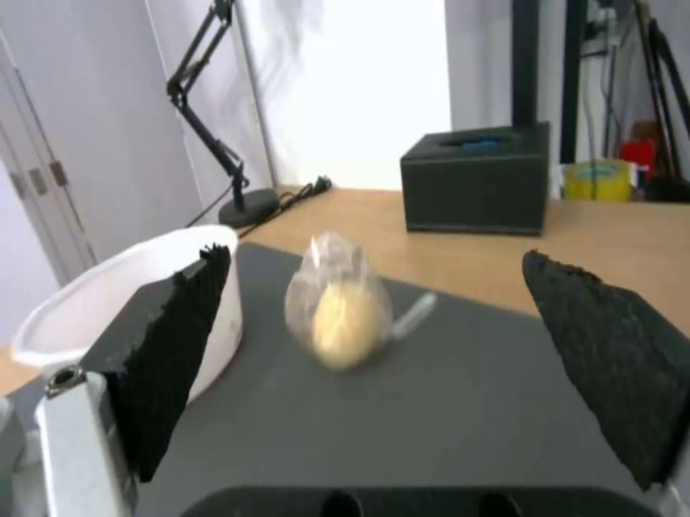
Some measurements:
### Where along the depth axis is the knotted bag near (342, 312), counting from the camera (meters)? Number only.
0.331

### How far into the scene is the spot at (209, 454), counting from the camera (meters)? Number only.
0.314

### The spot at (329, 98) — depth (meters)? Number only.
0.772

### What distance separates the spot at (550, 421) from the camera (meters)? Number only.
0.269

### Compare the depth of the spot at (521, 467) and the spot at (408, 412). Which is farther?
spot at (408, 412)

### depth of the spot at (304, 334)
Use meters. Number only.
0.348

### Find the distance between the spot at (456, 41) and the camera. Use meters. Number only.
0.599

